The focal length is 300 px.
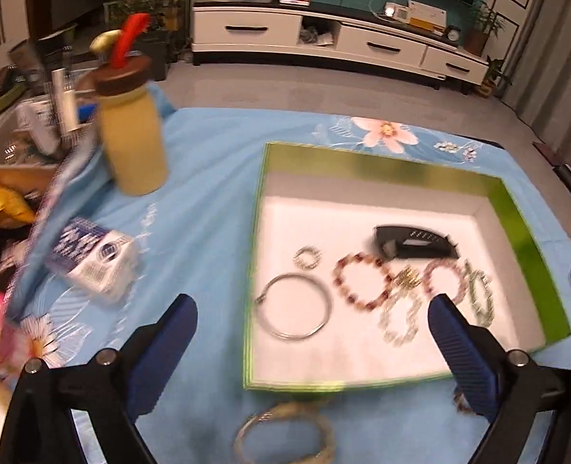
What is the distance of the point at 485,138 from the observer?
1.452 m

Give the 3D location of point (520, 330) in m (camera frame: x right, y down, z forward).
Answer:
(0.245, 0.112, 0.227)

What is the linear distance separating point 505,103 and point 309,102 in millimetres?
2065

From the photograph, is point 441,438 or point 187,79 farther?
point 187,79

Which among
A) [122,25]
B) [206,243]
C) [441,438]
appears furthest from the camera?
[122,25]

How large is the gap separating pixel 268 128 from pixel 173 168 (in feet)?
0.478

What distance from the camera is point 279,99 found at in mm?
1345

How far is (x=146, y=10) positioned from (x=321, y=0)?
3.676ft

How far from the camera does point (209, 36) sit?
135.8cm

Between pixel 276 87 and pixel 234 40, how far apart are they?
407 millimetres

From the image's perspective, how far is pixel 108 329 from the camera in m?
0.207

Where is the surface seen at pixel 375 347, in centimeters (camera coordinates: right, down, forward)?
(7.4, 9.8, 22.8)

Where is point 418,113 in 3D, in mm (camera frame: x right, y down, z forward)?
(752, -672, 1466)

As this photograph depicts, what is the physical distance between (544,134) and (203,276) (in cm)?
267.6

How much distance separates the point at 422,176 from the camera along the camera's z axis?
284mm

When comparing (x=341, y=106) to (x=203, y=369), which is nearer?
(x=203, y=369)

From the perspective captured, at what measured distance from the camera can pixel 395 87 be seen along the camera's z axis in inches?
64.74

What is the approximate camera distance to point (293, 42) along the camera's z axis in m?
1.448

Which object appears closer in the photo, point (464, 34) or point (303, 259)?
point (303, 259)

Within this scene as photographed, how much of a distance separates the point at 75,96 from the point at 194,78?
1333 millimetres

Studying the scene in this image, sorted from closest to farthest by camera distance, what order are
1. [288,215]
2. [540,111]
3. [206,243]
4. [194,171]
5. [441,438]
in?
[441,438], [206,243], [288,215], [194,171], [540,111]

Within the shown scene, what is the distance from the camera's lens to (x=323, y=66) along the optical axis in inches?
64.56

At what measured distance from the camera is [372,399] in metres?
0.200
